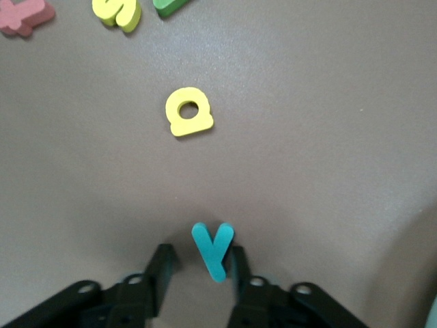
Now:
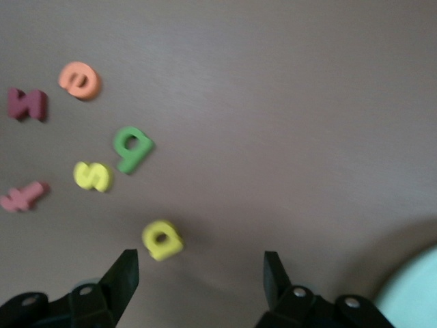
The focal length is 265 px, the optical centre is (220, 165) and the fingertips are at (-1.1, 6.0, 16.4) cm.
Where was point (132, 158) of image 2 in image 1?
out of view
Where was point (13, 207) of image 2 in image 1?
[1, 25]
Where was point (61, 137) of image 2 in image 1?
out of view
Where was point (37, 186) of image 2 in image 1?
[40, 4]
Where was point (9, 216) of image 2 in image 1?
out of view
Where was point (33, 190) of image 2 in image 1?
[33, 7]
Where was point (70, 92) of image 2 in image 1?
out of view
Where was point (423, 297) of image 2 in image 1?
out of view
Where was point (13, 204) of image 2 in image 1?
[2, 21]
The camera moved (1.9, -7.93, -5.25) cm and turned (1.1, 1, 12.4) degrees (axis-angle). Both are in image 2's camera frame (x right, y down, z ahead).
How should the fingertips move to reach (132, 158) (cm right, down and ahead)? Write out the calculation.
Match in image 1: out of view, so can't triangulate
Depth by eye ≈ 19.6 cm
Right of the camera = (x - centre x) * depth / focal length = (132 - 220) * 19.6 / 265 = -6.5 cm
Down from the camera = (y - centre y) * depth / focal length = (158 - 165) * 19.6 / 265 = -0.5 cm
From the fingertips = (right, down, depth) - fingertips = (-6.5, -0.5, 19.6) - (-1.1, 6.0, 16.4) = (-5.4, -6.5, 3.2) cm
Between the fingers? no
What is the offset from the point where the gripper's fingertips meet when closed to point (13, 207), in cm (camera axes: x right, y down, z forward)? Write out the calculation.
Match in image 1: (1, 25)
Lens distortion: small
With the camera's turn undone = (1, 25) rotated by (-1.1, -1, -12.4) degrees = (-30, 80)
Shift in y = 80 - 207 = -127 px
Pixels from centre = 80 - 165 = -85 px
Depth = (focal length * move down - pixels from centre * move ahead) / shift = (265 * (-7.93) - (-85) * (-5.25)) / (-127) = (-2101.45 - 446.25) / (-127) = -2547.7 / (-127) = 20.1 cm
Right of the camera ≈ -15.9 cm
Down from the camera ≈ 3.2 cm
From the fingertips = (right, down, depth) - fingertips = (-15.9, 3.2, 20.1) - (-1.1, 6.0, 16.4) = (-14.8, -2.8, 3.7) cm
Between the fingers? no
